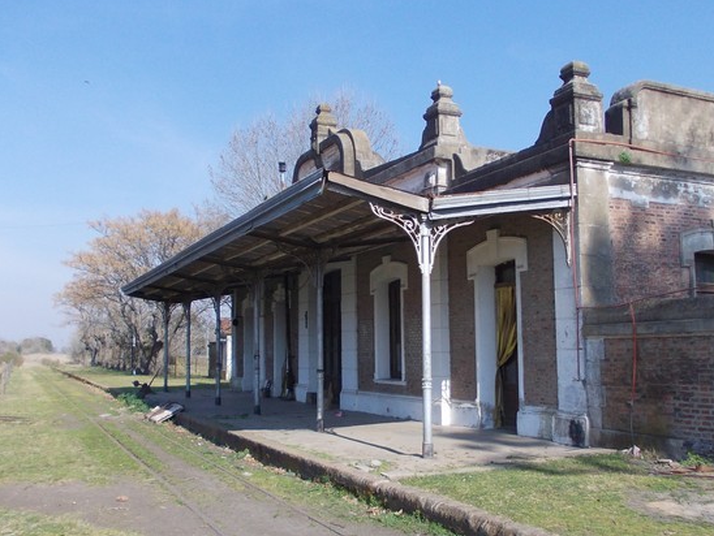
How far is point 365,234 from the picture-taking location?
11.9 metres

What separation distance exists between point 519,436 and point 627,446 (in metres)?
1.99

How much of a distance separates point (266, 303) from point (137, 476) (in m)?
12.4

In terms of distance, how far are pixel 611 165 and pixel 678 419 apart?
12.5 ft

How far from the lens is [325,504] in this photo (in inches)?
301

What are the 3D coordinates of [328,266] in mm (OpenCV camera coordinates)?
(-702, -44, 17398)

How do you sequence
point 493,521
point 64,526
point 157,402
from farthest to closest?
point 157,402 → point 64,526 → point 493,521

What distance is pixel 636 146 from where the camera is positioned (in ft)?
33.4

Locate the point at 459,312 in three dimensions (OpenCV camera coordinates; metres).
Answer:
(1.88, 0.83, 12.54)

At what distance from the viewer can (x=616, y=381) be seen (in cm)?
915

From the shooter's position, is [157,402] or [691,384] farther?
[157,402]

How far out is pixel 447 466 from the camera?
832 centimetres

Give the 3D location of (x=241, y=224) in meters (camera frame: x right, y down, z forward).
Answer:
(-1.93, -0.73, 11.67)

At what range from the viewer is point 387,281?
1509cm

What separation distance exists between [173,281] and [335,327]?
16.3 feet

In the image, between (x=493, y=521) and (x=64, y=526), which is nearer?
(x=493, y=521)

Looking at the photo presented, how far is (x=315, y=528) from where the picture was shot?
6.61 meters

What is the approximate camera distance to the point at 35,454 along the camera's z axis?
11.5 m

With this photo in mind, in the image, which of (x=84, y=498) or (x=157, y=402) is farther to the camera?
(x=157, y=402)

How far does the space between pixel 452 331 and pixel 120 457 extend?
20.1 ft

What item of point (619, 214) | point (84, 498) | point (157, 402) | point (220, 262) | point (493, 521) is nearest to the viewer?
point (493, 521)

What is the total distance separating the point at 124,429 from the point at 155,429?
2.17ft

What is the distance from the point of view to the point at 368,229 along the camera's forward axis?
11.6 meters
